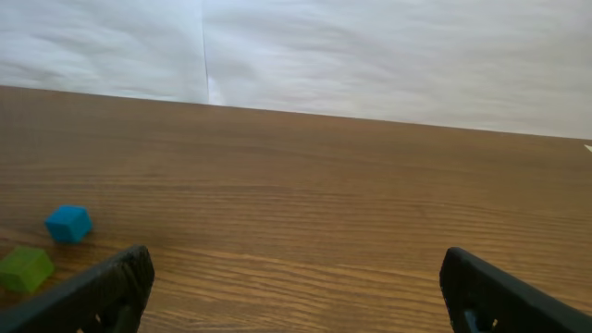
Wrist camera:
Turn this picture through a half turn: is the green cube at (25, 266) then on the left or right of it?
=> right
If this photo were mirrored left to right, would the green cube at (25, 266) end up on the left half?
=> no
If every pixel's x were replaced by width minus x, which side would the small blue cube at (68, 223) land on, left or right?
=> right
